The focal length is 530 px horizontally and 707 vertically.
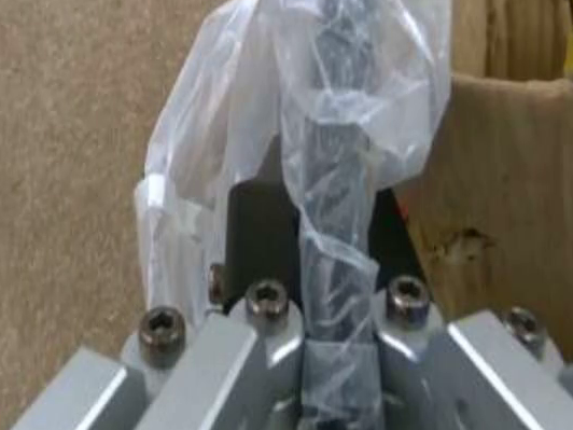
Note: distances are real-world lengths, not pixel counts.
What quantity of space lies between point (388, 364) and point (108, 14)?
360 millimetres

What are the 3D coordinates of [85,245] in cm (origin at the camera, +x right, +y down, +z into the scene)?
(-13.7, 1.5, 35.0)

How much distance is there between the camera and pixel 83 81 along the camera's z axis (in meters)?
0.38

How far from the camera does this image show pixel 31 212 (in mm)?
347

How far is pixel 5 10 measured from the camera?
37.7 centimetres

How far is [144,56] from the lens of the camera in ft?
1.29

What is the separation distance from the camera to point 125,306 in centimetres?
34.7

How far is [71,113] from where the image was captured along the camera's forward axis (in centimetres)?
36.9

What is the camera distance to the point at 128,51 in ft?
1.29

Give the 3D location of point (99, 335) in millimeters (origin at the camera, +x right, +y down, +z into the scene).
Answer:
(-123, 59, 342)

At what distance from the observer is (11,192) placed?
0.35m

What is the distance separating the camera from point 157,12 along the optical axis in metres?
0.41

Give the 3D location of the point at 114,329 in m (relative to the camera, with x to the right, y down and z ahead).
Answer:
(-0.113, 0.056, 0.342)
